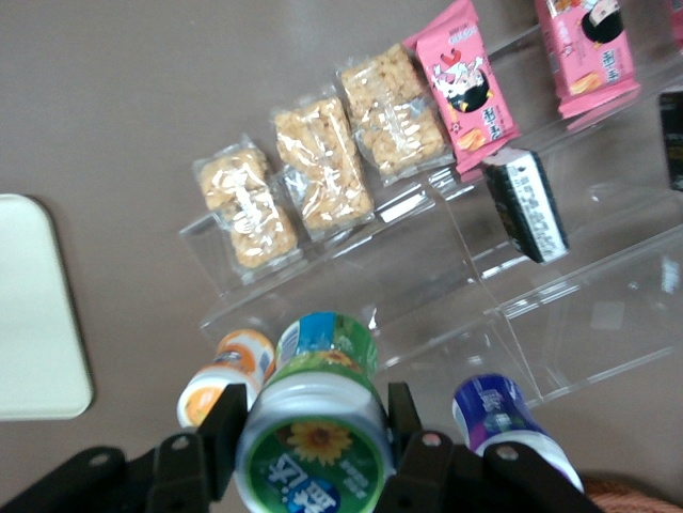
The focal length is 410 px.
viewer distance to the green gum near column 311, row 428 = 13.2 cm
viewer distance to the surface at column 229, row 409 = 12.6 cm
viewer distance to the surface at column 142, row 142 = 41.3 cm
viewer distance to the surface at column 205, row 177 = 37.2 cm
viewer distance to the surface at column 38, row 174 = 42.7 cm
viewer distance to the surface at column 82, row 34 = 39.0 cm
